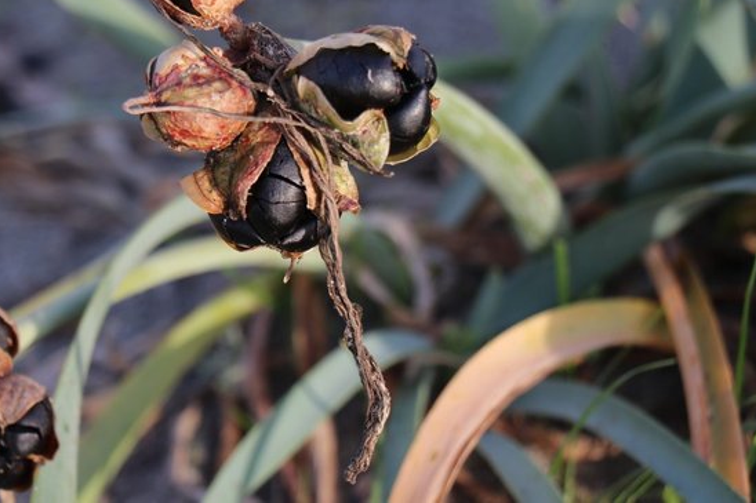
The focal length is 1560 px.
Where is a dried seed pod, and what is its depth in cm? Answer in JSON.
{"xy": [370, 87], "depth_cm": 30.7}
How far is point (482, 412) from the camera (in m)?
0.41
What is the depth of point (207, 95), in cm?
31.4
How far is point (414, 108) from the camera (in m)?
0.32
